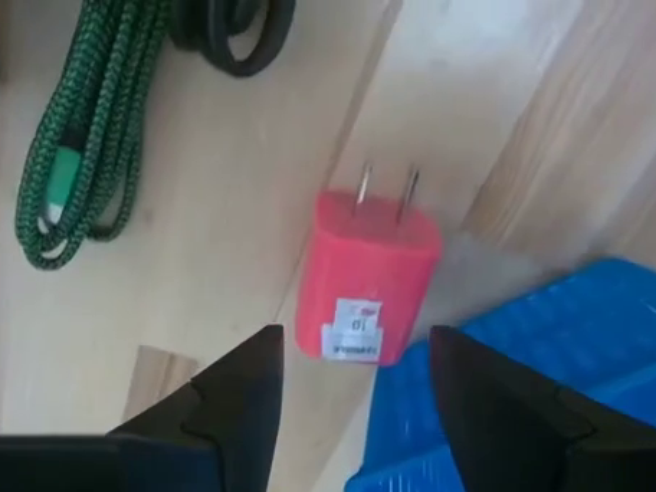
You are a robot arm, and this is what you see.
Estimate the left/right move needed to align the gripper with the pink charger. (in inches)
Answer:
0.2 inches right, roughly.
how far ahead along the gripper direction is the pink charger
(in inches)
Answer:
Estimated 0.6 inches.
